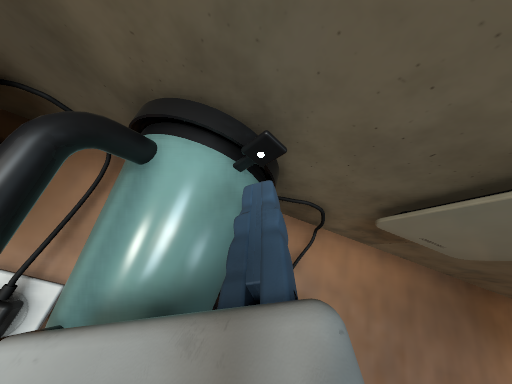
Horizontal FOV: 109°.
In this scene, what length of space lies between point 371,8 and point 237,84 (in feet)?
0.273

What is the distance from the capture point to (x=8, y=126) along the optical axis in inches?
11.03

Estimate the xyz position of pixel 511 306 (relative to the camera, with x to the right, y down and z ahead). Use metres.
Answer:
(0.652, 0.292, 0.467)

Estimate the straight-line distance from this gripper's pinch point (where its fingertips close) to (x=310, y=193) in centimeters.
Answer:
13.8

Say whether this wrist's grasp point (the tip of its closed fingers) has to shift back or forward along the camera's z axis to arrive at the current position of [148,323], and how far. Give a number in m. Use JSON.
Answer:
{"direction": "back", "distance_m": 0.080}

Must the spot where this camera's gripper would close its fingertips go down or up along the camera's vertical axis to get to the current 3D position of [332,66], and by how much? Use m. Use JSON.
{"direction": "up", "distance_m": 0.075}

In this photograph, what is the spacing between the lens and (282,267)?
6.9 cm

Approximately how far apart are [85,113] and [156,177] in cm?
5.5

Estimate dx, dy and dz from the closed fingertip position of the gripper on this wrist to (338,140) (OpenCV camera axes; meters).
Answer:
(0.067, -0.046, 0.018)

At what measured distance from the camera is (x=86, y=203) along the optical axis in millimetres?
277

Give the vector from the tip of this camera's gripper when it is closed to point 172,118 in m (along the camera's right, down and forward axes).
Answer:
(-0.074, -0.065, 0.019)

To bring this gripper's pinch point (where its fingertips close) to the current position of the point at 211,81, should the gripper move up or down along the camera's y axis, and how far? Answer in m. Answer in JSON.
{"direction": "up", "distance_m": 0.085}

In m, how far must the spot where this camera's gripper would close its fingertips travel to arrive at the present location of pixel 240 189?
0.037

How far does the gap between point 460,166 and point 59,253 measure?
1.495 ft

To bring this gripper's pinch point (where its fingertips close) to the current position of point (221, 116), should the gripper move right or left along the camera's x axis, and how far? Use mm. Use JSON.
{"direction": "left", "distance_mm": 33}

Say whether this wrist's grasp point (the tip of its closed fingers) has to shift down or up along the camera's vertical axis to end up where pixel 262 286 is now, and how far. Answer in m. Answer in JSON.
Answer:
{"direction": "down", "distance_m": 0.031}

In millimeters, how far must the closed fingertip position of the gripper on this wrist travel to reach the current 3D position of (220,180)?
41

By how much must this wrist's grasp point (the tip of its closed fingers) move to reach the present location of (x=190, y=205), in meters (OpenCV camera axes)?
(-0.055, 0.008, 0.007)

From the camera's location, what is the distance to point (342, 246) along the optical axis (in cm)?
38.1

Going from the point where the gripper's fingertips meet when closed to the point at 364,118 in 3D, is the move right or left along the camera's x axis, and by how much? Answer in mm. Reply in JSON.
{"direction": "right", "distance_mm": 74}
